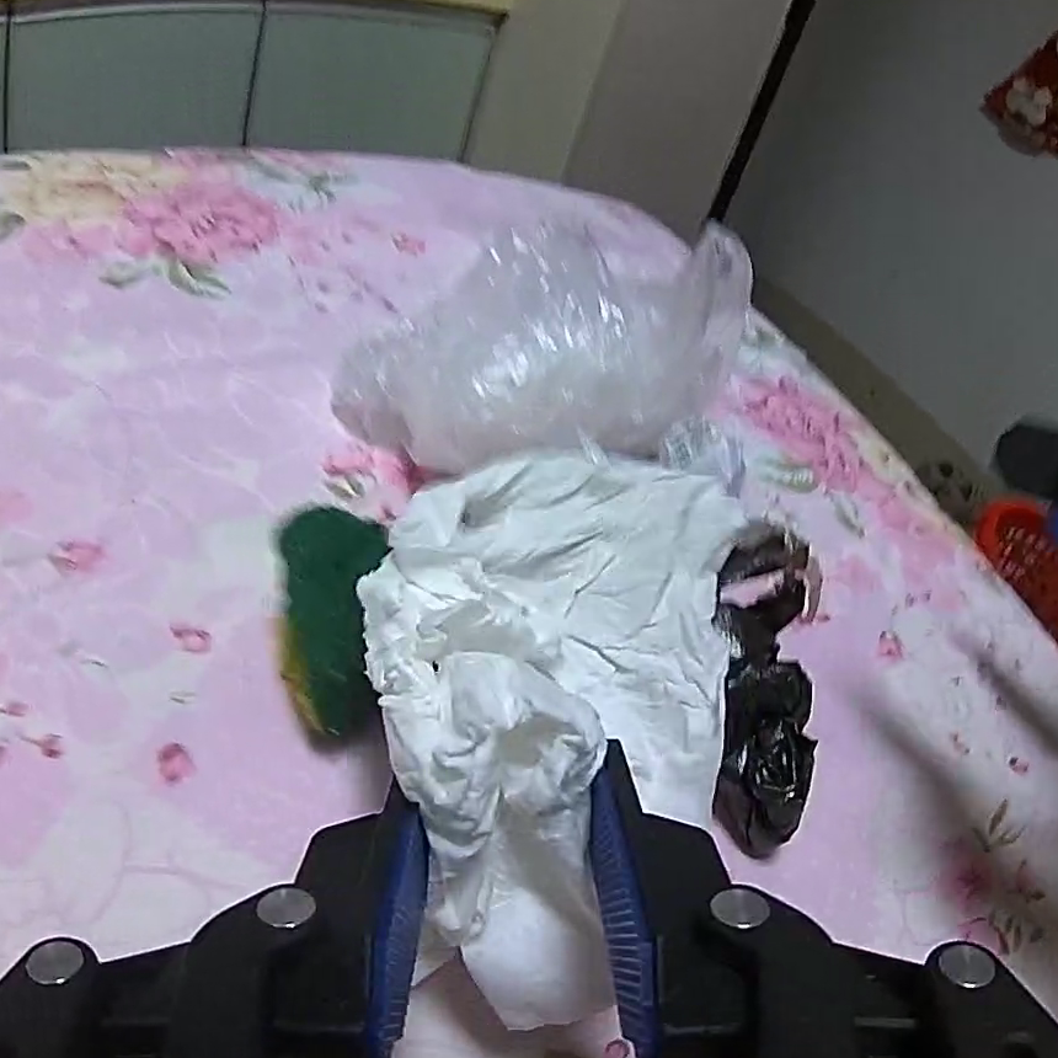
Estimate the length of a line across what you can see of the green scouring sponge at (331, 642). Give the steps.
Actual span: about 5.3 cm
Edges: (331, 503), (331, 743)
Span in pixels = 743 - 503 = 240 px
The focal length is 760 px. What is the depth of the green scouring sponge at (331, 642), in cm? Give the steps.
Distance from the camera = focal length * actual span / span in pixels = 760 * 5.3 / 240 = 16.8 cm
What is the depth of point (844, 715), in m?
0.21
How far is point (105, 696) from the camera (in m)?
0.16
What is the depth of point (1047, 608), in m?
0.42
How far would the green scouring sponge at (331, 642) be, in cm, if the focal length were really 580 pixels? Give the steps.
Distance from the camera = focal length * actual span / span in pixels = 580 * 5.3 / 240 = 12.8 cm
